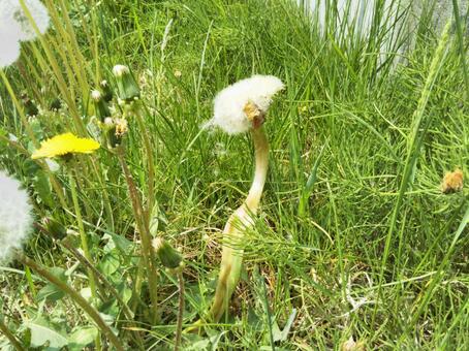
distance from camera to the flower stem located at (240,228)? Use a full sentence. The range from the camera to the flower stem located at (240,228) is 25.8 inches.
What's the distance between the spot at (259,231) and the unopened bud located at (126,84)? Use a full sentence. The spot at (259,231) and the unopened bud located at (126,84) sit about 5.1 inches from each other.
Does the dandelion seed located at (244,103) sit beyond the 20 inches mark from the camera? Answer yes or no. yes
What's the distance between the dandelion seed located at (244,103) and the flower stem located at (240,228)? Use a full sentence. Measured point to point, the dandelion seed located at (244,103) and the flower stem located at (240,228) are 3.2 inches apart.
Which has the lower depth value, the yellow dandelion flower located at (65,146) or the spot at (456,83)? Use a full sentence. Comparing how far the yellow dandelion flower located at (65,146) and the spot at (456,83) are from the camera, the nearer is the yellow dandelion flower located at (65,146).
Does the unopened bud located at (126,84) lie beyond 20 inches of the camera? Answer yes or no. yes
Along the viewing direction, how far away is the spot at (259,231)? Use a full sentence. Along the camera's viewing axis, the spot at (259,231) is 26.1 inches out.
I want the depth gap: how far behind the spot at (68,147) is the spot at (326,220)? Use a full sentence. Compared with the spot at (68,147), the spot at (326,220) is farther from the lens by 4.8 inches.
